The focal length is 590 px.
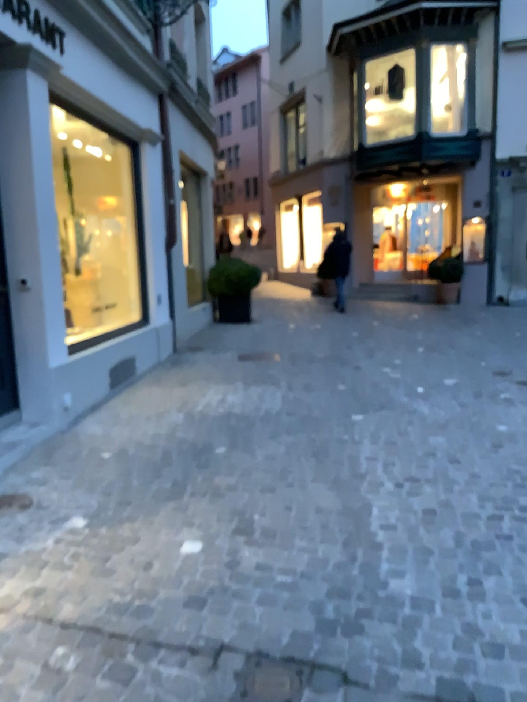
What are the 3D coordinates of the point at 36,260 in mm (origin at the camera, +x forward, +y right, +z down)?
(4215, -1611, -589)

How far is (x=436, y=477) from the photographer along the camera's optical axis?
11.0 feet

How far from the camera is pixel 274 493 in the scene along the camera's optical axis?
10.3ft

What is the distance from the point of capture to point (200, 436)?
13.4 ft

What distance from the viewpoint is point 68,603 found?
2201 mm

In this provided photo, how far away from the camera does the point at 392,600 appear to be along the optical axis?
2.21m

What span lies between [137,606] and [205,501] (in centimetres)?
91

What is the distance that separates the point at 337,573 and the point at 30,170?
336 centimetres

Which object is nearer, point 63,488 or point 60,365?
point 63,488

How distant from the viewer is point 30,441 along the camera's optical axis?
397 centimetres

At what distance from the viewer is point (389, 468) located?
3.49m

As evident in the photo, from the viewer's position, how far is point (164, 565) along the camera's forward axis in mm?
2457

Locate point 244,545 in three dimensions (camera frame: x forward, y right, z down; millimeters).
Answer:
(2613, -80, 893)

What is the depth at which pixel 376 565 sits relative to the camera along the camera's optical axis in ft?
8.04

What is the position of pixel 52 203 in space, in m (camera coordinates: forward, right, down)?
(4.31, -1.53, -1.02)

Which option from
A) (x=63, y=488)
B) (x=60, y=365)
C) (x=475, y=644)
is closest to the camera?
(x=475, y=644)

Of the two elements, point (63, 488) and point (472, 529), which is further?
point (63, 488)

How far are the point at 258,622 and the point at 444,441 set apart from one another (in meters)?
2.25

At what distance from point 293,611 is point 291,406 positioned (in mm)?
2744

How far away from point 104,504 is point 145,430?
1207 mm

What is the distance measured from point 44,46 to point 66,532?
326 centimetres

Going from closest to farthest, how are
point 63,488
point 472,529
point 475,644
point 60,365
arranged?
point 475,644 → point 472,529 → point 63,488 → point 60,365
